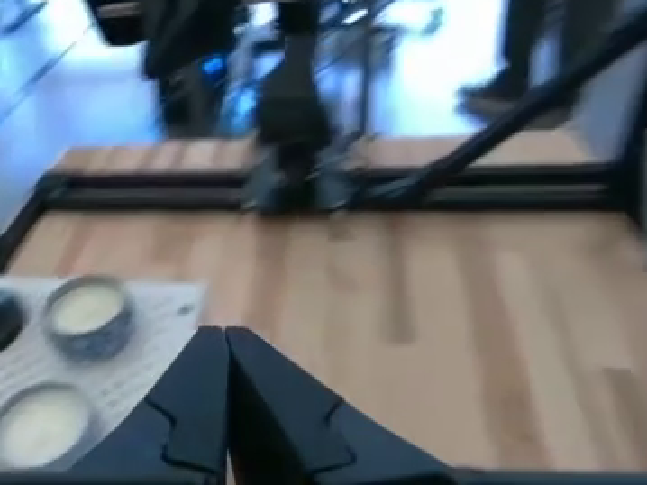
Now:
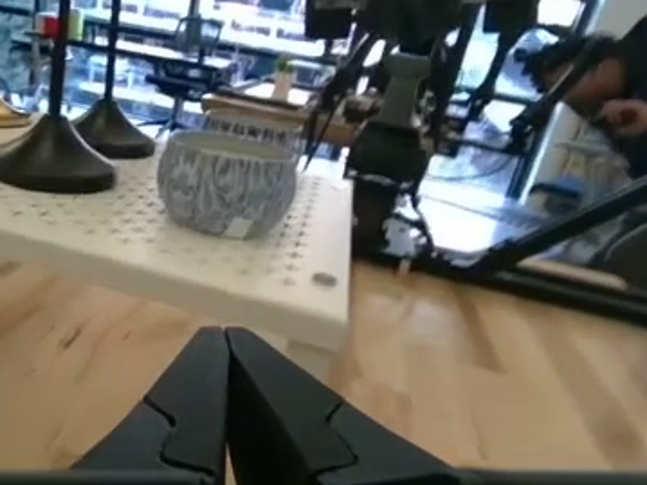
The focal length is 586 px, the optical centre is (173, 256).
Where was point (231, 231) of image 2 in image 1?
hidden
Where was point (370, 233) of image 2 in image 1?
[298, 187]
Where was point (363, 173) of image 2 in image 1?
[283, 140]
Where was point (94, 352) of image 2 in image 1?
hidden
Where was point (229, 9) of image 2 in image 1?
out of view
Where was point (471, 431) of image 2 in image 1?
hidden
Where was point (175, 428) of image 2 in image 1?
on the gripper
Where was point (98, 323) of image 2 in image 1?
hidden
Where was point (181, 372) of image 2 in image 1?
on the gripper
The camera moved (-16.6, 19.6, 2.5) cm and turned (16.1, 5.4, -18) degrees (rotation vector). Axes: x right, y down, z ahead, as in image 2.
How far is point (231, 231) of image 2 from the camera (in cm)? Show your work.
Same point in image 1: hidden, so can't triangulate
Estimated depth ≈ 26.1 cm
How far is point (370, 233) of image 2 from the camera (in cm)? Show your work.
Same point in image 1: (298, 187)
Lens distortion: small
Corrected for the turn = (298, 187) rotated by (-16.1, -5.4, 18) degrees = (232, 384)
Shift in y = 384 − 233 = 151 px
Pixels from centre = 384 − 256 = 128 px
Depth = (focal length × move down − pixels from centre × move ahead) ÷ shift = (586 × 19.6 − 128 × 2.5) ÷ 151 = (11485.6 − 320) ÷ 151 = 11165.6 ÷ 151 = 73.9 cm
